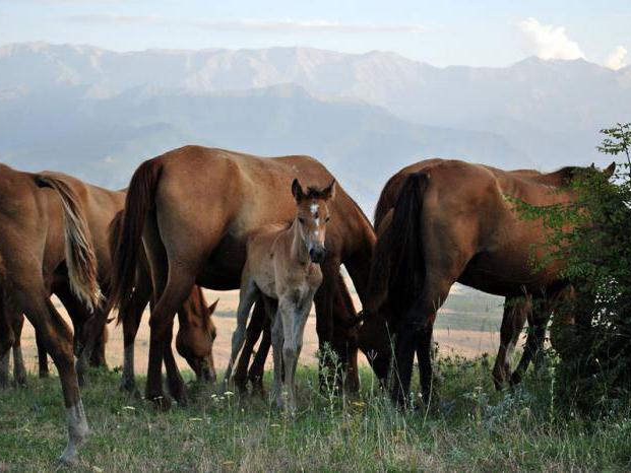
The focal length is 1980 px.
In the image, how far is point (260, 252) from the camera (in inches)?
712

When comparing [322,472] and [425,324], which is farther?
[425,324]

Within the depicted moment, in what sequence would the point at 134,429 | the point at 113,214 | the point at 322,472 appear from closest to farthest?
the point at 322,472 < the point at 134,429 < the point at 113,214

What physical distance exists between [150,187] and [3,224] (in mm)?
4459

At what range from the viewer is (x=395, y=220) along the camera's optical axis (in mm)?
17028

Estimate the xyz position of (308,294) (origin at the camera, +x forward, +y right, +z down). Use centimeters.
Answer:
(1750, -6, 52)

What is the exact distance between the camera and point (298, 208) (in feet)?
55.2

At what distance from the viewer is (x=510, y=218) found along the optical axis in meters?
17.5

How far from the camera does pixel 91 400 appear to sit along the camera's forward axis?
61.4ft

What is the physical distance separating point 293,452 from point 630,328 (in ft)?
10.3

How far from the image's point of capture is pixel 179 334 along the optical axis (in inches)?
831

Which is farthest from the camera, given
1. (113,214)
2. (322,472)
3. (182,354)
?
(113,214)

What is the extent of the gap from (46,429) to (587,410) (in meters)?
4.22

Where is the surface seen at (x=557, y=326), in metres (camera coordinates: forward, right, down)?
(15.60, 1.91, 0.71)

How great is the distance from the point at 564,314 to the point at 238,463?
4.07 m

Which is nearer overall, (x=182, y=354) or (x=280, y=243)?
(x=280, y=243)

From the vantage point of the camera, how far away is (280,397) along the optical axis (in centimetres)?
1720

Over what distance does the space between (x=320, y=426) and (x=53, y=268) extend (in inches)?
273

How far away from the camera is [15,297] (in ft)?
44.2

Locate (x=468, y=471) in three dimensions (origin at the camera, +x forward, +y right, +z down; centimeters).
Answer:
(1177, 91, 140)

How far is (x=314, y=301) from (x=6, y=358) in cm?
373

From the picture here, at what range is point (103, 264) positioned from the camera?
83.2ft

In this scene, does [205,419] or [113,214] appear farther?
[113,214]
